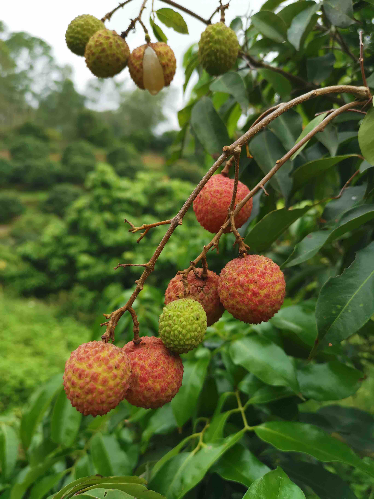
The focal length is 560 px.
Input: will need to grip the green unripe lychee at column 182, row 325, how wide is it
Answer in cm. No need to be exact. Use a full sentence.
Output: The real width of the green unripe lychee at column 182, row 325 is roughly 2 cm.
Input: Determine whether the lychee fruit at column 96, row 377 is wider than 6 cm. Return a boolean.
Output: False
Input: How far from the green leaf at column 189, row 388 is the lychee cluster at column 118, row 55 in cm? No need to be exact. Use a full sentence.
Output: The direct distance between the lychee cluster at column 118, row 55 and the green leaf at column 189, row 388 works out to 21 cm.
